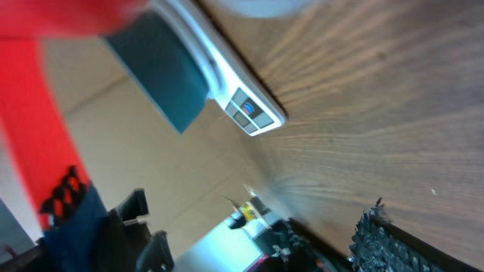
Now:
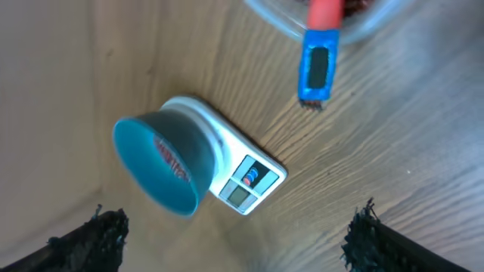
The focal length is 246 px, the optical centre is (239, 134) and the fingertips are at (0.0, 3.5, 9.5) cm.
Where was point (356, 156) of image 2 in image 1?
[367, 140]
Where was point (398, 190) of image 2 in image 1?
[411, 199]
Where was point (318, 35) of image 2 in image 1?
out of view
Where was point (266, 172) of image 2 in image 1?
[261, 112]
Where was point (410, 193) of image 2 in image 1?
[427, 210]
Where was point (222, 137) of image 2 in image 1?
[213, 56]
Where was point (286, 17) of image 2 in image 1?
out of view
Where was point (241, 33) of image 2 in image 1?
out of view
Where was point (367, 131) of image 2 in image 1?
[389, 120]
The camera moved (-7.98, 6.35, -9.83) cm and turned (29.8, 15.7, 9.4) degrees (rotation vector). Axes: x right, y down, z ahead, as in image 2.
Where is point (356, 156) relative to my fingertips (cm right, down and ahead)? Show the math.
In image 1: (367, 140)
Lens distortion: small
Corrected for the turn = (367, 140) rotated by (-29.8, -15.7, -9.4) degrees = (311, 257)
Shift in y = 257 − 156 = 101 px
Pixels from centre = 257 − 134 = 123 px
Depth = (focal length × move down − pixels from centre × move ahead) / shift = (246 × 6.35 − 123 × (-9.83)) / 101 = (1562.1 − (-1209.09)) / 101 = 2771.19 / 101 = 27.4 cm
Right of the camera = (x − centre x) × depth / focal length = (356 − 239) × 27.4 / 246 = 13.0 cm
Down from the camera = (y − centre y) × depth / focal length = (156 − 134) × 27.4 / 246 = 2.5 cm
Offset = (right, down, depth) − fingertips = (13.0, 2.5, 27.4) − (0.0, 3.5, 9.5) = (13.0, -1.0, 17.9) cm
Between the fingers? no
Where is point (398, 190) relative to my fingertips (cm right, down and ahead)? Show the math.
In image 1: (411, 199)
Lens distortion: small
Corrected for the turn = (411, 199) rotated by (-29.8, -15.7, -9.4) degrees = (375, 315)
Shift in y = 315 − 190 = 125 px
Pixels from centre = 315 − 134 = 181 px
Depth = (focal length × move down − pixels from centre × move ahead) / shift = (246 × 6.35 − 181 × (-9.83)) / 125 = (1562.1 − (-1779.23)) / 125 = 3341.33 / 125 = 26.7 cm
Right of the camera ≈ 17.4 cm
Down from the camera ≈ 6.2 cm
Offset = (right, down, depth) − fingertips = (17.4, 6.2, 26.7) − (0.0, 3.5, 9.5) = (17.4, 2.7, 17.2) cm
Between the fingers? no
